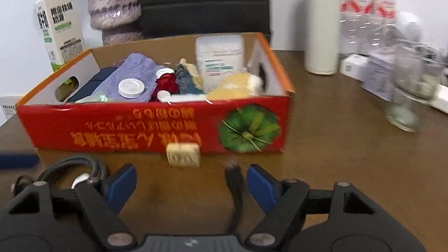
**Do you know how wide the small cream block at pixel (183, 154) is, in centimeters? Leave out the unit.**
3.4

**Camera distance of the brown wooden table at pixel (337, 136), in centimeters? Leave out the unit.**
24.8

